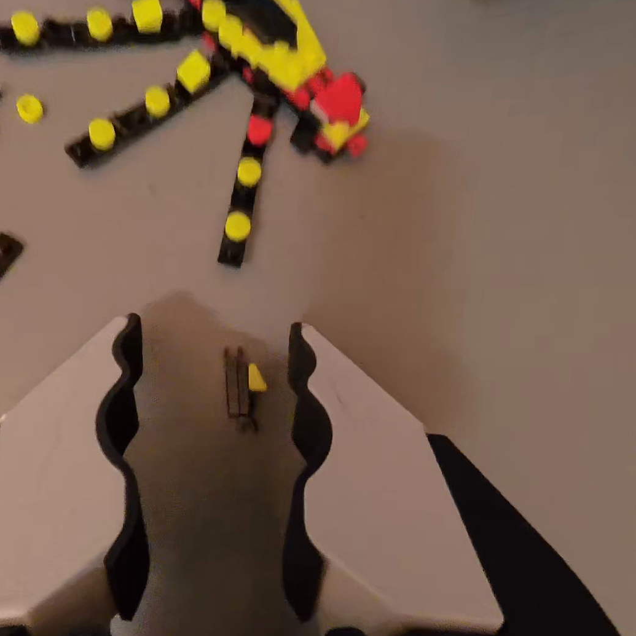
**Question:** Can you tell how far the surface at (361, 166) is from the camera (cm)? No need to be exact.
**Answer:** 20

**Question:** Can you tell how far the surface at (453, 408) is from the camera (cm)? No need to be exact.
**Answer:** 19

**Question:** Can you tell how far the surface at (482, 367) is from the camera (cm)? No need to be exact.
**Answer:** 20

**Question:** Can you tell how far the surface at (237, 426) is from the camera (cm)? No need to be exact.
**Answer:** 16

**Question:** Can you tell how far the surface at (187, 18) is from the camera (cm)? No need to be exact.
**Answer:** 19

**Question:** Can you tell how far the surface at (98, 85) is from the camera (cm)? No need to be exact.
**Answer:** 17

